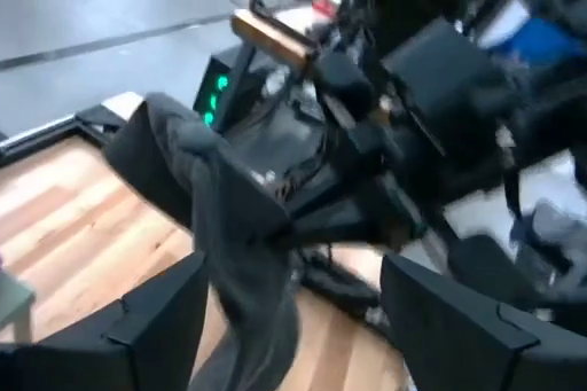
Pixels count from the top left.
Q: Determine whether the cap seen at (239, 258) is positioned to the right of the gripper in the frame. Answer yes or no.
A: No.
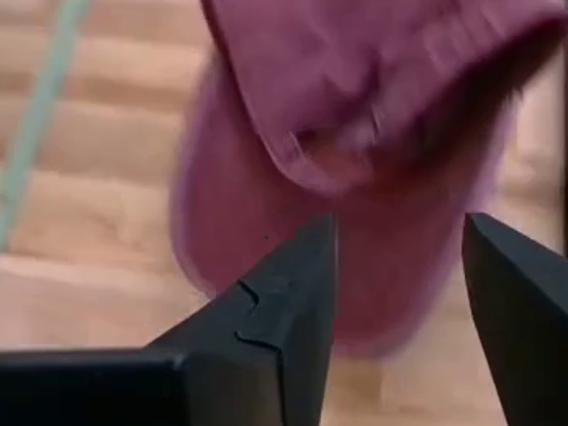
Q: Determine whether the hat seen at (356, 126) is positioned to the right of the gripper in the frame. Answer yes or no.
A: No.
